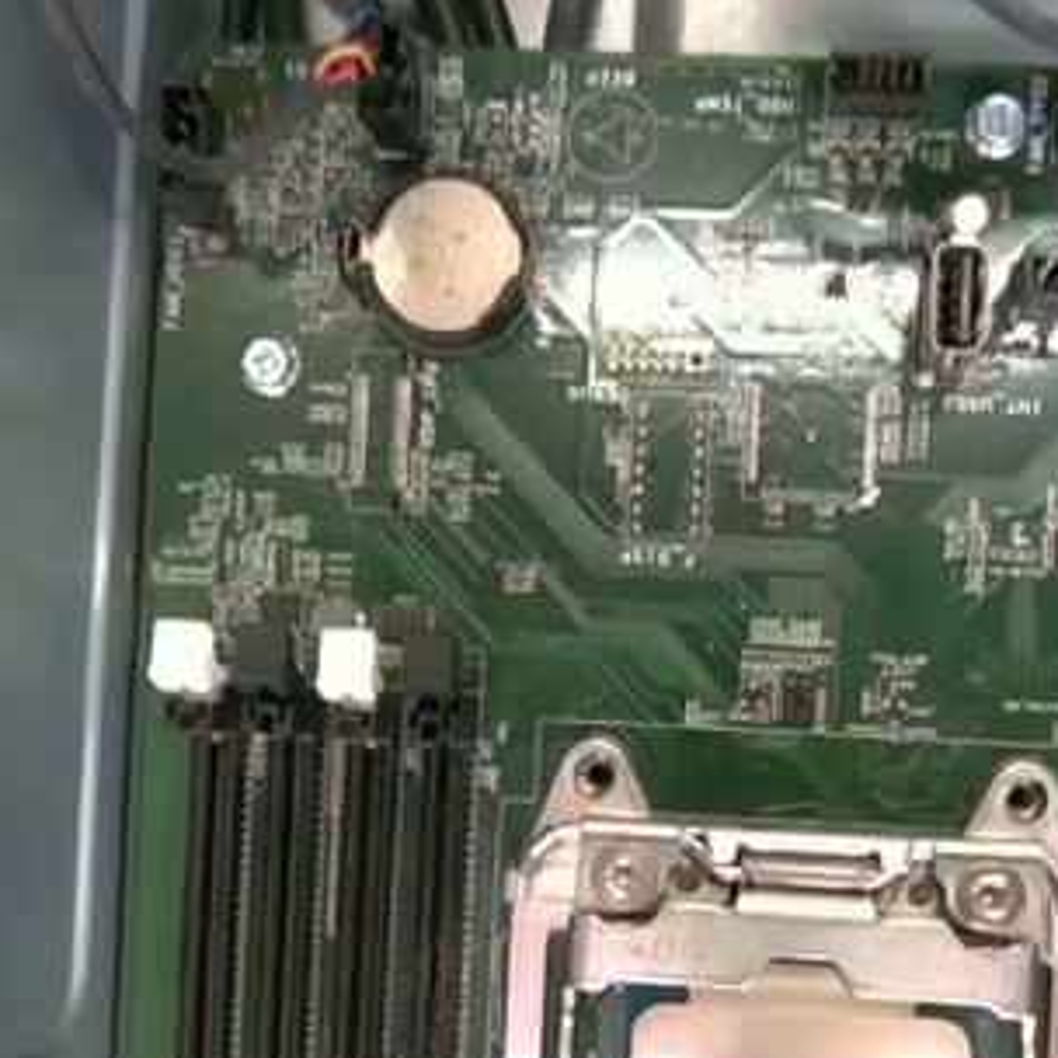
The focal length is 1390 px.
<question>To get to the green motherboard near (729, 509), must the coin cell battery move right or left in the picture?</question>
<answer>Right</answer>
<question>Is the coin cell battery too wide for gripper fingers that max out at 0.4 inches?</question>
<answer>Yes</answer>
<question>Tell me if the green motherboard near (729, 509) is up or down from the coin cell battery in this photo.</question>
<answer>Down</answer>
